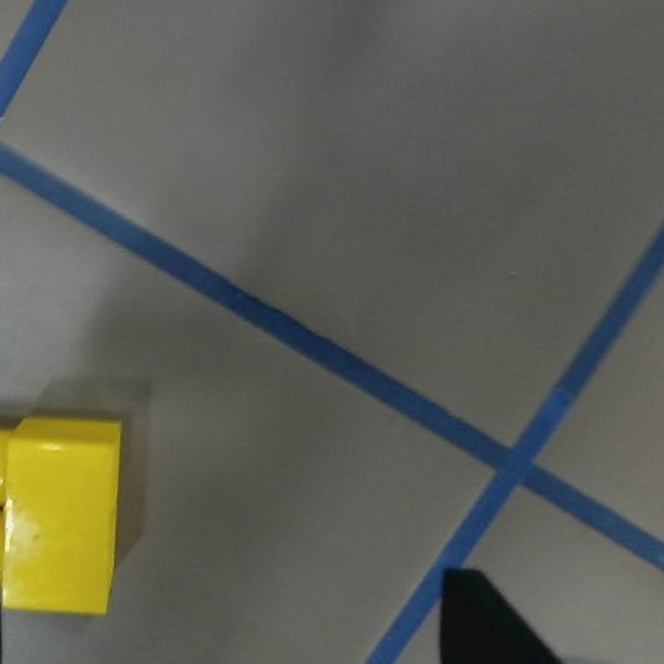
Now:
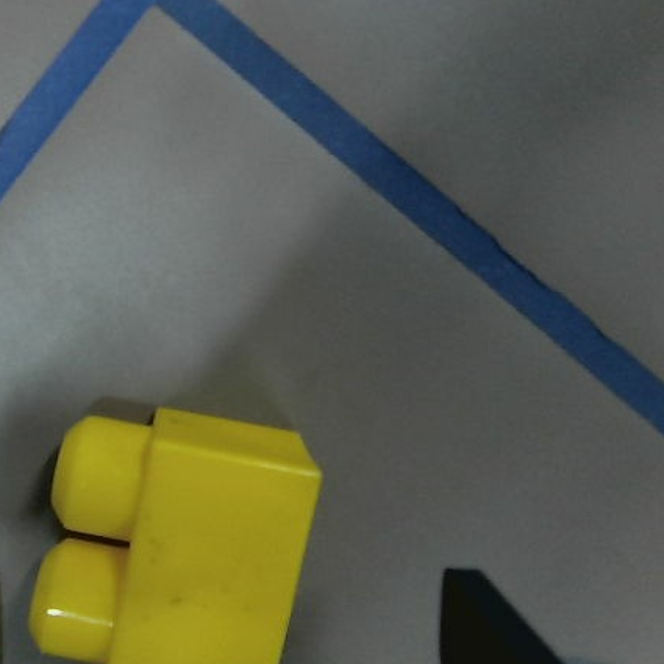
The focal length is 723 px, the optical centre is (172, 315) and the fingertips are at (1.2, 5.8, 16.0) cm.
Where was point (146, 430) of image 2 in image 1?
[7, 434]
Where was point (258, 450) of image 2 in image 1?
[78, 436]
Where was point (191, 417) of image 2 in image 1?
[41, 421]
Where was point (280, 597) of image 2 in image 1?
[103, 526]
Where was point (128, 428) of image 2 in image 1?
out of view
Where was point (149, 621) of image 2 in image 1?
[21, 553]
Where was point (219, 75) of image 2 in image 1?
[30, 199]
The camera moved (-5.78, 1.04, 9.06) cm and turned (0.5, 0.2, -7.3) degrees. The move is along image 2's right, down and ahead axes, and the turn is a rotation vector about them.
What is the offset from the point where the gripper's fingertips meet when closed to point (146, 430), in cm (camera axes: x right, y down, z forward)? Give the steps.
Same point in image 1: (7, 434)
Lens distortion: small
With the camera's turn undone = (7, 434) rotated by (-0.5, -0.2, 7.3) degrees = (-10, 418)
Shift in x = -10 - 146 = -156 px
Pixels from centre = -10 - 172 = -182 px
Depth = (focal length · move right - pixels from centre · move ahead) / shift = (723 · (-5.78) - (-182) · 9.06) / (-156) = (-4178.94 - (-1648.92)) / (-156) = -2530.02 / (-156) = 16.2 cm
Right of the camera = (x - centre x) · depth / focal length = (146 - 172) · 16.2 / 723 = -0.6 cm
Down from the camera = (y - centre y) · depth / focal length = (430 - 315) · 16.2 / 723 = 2.6 cm
From the fingertips = (right, down, depth) - fingertips = (-0.6, 2.6, 16.2) - (1.2, 5.8, 16.0) = (-1.8, -3.2, 0.2) cm
If I closed now, would that point be between the fingertips? no
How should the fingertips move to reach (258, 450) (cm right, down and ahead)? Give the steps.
Same point in image 1: (78, 436)
Lens distortion: small
With the camera's turn undone = (78, 436) rotated by (-0.5, -0.2, 7.3) degrees = (60, 429)
Shift in x = 60 - 258 = -198 px
Pixels from centre = 60 - 172 = -112 px
Depth = (focal length · move right - pixels from centre · move ahead) / shift = (723 · (-5.78) - (-112) · 9.06) / (-198) = (-4178.94 - (-1014.72)) / (-198) = -3164.22 / (-198) = 16.0 cm
Right of the camera = (x - centre x) · depth / focal length = (258 - 172) · 16.0 / 723 = 1.9 cm
Down from the camera = (y - centre y) · depth / focal length = (450 - 315) · 16.0 / 723 = 3.0 cm
From the fingertips = (right, down, depth) - fingertips = (1.9, 3.0, 16.0) - (1.2, 5.8, 16.0) = (0.7, -2.8, 0.0) cm
If I closed now, would that point be between the fingertips? no
